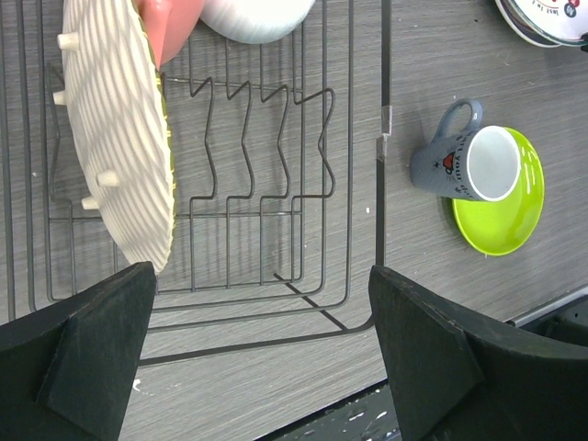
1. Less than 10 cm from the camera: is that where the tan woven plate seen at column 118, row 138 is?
no
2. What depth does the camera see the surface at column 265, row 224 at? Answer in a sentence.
It's about 37.3 cm away.
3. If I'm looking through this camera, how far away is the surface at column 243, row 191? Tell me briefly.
36.2 cm from the camera.
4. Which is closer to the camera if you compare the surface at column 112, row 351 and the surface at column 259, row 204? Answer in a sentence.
I'd say the surface at column 112, row 351.
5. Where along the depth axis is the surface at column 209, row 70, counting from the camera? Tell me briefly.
Looks like 34.1 cm.
